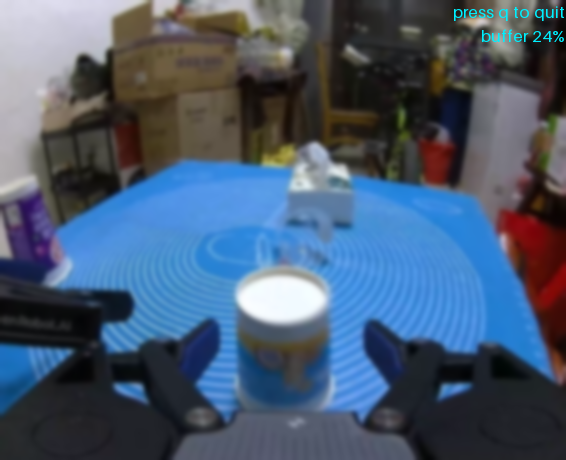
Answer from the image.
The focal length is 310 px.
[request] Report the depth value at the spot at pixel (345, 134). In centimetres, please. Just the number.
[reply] 260.0
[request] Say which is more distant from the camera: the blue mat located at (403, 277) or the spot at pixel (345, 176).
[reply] spot at pixel (345, 176)
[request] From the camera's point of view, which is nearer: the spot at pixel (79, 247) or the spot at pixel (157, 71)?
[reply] spot at pixel (79, 247)
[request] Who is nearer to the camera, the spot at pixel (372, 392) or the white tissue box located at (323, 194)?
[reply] spot at pixel (372, 392)
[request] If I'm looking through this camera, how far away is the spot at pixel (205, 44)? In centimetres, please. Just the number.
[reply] 106.1
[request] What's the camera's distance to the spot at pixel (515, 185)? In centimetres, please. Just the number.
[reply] 116.6
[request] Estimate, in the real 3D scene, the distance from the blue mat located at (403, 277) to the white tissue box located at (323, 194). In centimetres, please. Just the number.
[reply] 15.7
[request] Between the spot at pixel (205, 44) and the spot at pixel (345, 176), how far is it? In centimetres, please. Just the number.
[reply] 96.1
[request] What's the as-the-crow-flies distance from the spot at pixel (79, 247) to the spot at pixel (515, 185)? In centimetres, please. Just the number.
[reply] 159.3
